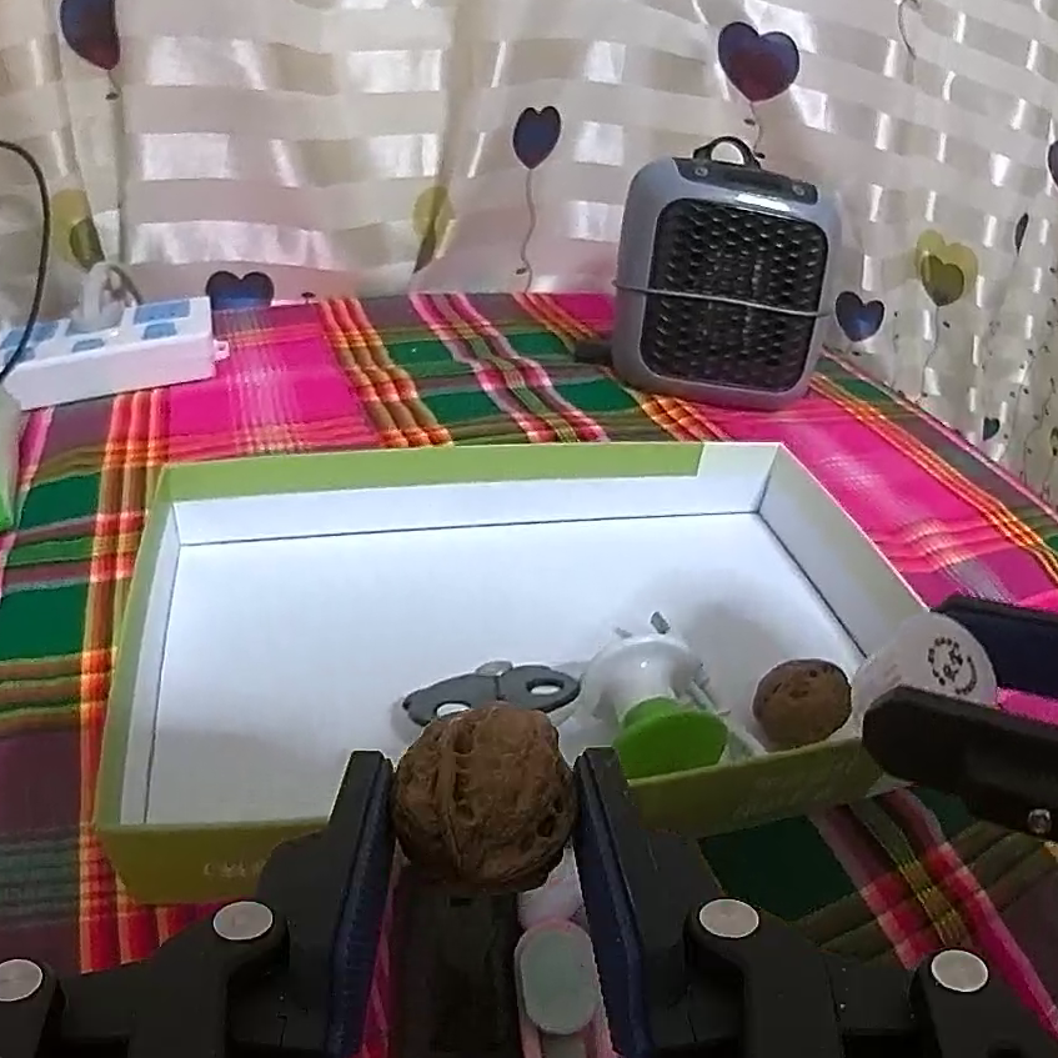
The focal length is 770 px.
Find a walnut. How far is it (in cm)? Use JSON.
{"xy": [482, 806], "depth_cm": 10.3}
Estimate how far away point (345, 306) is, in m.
0.494
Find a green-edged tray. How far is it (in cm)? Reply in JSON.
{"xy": [182, 860], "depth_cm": 15.0}
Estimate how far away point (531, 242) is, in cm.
51.9
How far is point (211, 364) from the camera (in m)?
0.390
